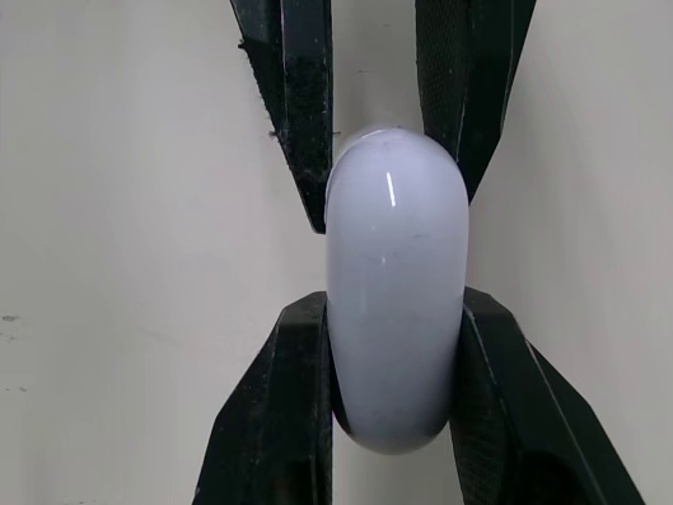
camera to point (4, 224) longer than camera to point (276, 73)? (yes/no) yes
How far is point (484, 6) away from point (24, 491) (centimetres)? Round it. Digits only. 18
In this picture, how far from the camera is point (225, 439) (centimetres)? Round it. Digits only. 6
Is the separation between point (392, 403) and the camera under 3 centimetres? (yes/no) no
I want to know how far point (24, 491) is from the camera. Give it in centimetres. Round it. Digits only. 15
